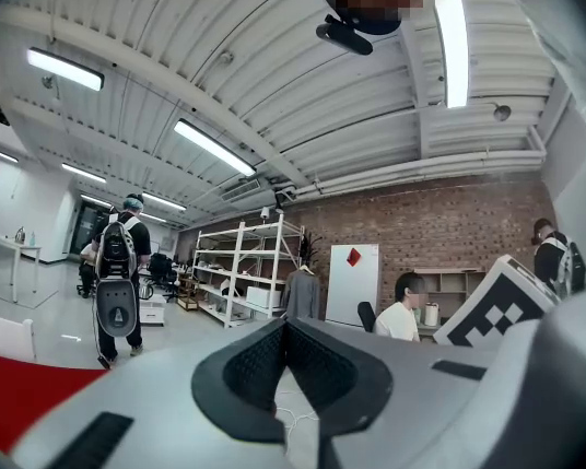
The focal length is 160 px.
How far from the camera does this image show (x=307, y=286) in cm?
203.2

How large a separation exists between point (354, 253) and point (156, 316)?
2.895m

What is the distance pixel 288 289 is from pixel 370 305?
3.662 feet

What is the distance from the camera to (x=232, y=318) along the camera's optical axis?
2.739 m

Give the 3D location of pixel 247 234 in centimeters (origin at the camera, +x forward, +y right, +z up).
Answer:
(320.1, -90.2, 0.0)

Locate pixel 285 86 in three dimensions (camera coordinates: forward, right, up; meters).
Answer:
(1.345, -0.049, 1.500)

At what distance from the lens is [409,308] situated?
40.44 inches

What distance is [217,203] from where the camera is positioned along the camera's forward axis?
4.343 m

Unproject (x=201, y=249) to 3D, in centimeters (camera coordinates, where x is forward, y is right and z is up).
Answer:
(413.3, -250.4, -42.2)

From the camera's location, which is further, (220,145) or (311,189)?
(311,189)

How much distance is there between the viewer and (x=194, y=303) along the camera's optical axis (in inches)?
127.54

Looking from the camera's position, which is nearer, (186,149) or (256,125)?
(256,125)

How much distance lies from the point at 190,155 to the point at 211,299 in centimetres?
322.6

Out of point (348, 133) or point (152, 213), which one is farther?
point (152, 213)

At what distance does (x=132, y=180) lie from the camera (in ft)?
10.281

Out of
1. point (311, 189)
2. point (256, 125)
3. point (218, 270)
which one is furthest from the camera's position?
point (218, 270)

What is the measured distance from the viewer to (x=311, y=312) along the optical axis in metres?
1.963

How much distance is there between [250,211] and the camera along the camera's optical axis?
3.921 meters

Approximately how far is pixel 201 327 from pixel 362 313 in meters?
2.620

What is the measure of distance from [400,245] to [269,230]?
194.8 centimetres

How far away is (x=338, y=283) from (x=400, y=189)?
1625 millimetres

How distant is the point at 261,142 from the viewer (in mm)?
2044

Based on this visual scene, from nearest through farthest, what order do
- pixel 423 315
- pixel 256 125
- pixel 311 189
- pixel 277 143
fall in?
pixel 423 315 < pixel 256 125 < pixel 277 143 < pixel 311 189
